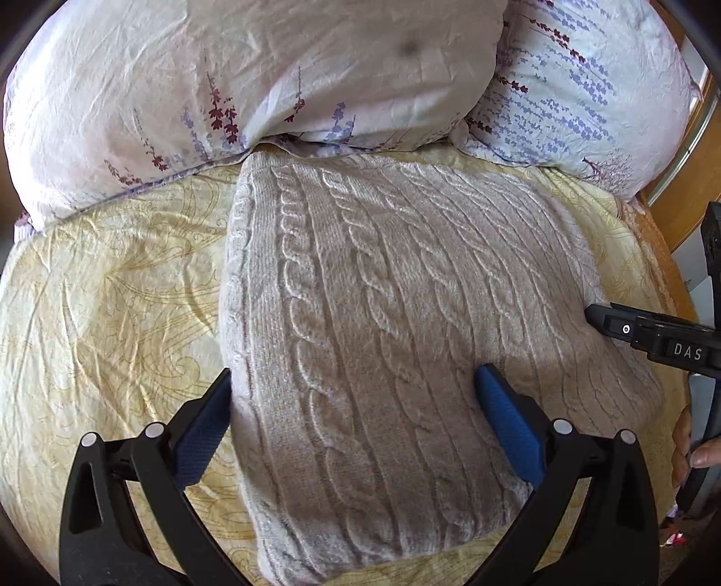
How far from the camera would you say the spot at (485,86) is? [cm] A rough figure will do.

19 cm.

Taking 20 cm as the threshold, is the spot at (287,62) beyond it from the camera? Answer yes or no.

No.

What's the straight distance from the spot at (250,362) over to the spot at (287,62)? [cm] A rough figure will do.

17 cm.

